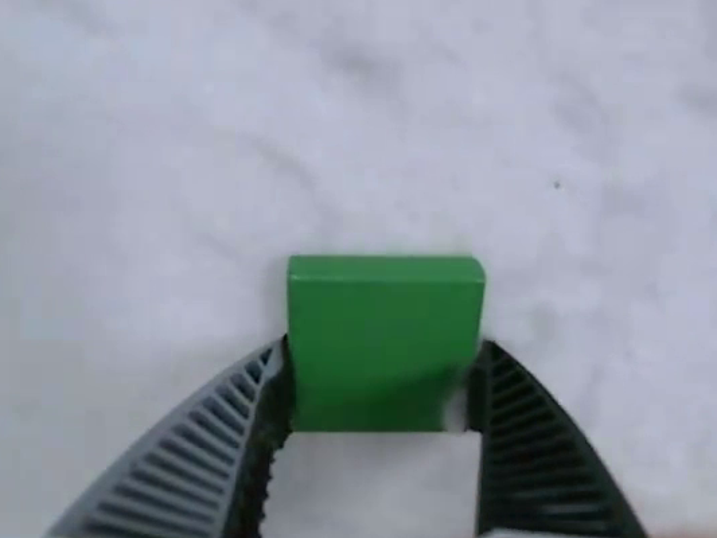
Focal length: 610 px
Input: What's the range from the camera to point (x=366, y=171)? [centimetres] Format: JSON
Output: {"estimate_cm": 10.5}
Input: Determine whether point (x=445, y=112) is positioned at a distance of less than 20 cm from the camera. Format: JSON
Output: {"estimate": true}
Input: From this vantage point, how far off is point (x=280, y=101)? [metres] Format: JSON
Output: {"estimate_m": 0.101}
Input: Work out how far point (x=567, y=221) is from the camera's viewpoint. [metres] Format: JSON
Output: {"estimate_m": 0.108}
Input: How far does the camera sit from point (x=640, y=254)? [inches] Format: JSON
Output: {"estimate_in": 4.3}
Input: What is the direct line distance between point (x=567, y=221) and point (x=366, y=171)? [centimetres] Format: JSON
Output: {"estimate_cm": 3.6}
